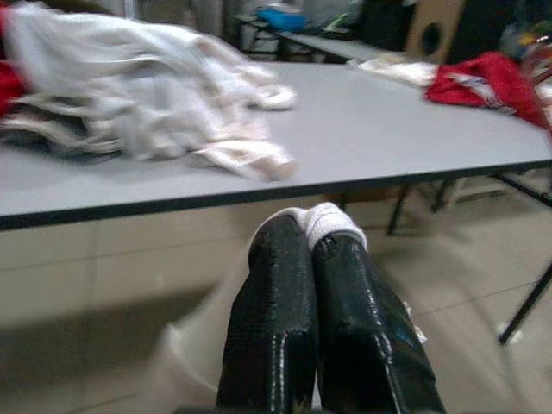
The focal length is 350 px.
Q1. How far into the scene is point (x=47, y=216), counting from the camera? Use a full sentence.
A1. Relative to the camera, point (x=47, y=216) sits at a depth of 272 mm.

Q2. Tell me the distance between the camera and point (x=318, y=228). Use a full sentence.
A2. Seen from the camera, point (x=318, y=228) lies at a depth of 84 mm.

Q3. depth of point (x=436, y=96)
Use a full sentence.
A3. The camera's distance to point (x=436, y=96) comes out to 766 mm.

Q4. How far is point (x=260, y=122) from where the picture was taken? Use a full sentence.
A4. The scene depth at point (x=260, y=122) is 497 mm.

